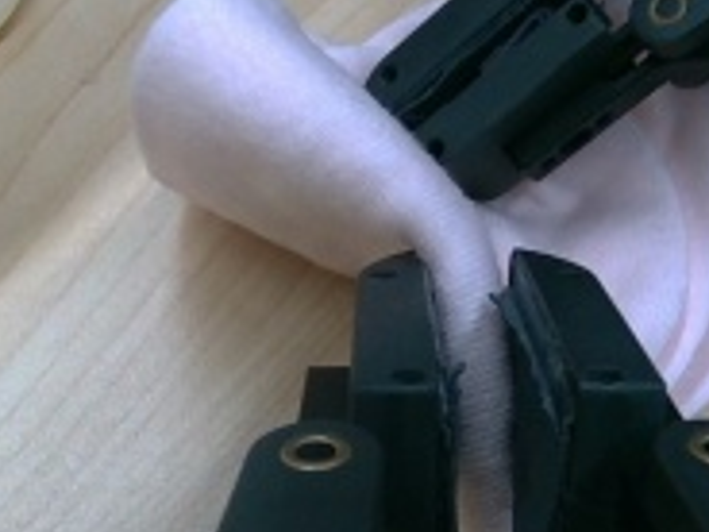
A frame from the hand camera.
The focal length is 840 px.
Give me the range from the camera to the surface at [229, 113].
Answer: 9.7 cm
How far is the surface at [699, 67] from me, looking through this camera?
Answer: 11.4 cm
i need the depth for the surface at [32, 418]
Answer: 12.8 cm
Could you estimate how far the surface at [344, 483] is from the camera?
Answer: 6.5 cm
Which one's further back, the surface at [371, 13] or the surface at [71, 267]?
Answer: the surface at [371, 13]
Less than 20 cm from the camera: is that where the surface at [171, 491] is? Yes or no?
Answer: yes
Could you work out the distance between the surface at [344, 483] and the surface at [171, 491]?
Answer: 6.5 cm
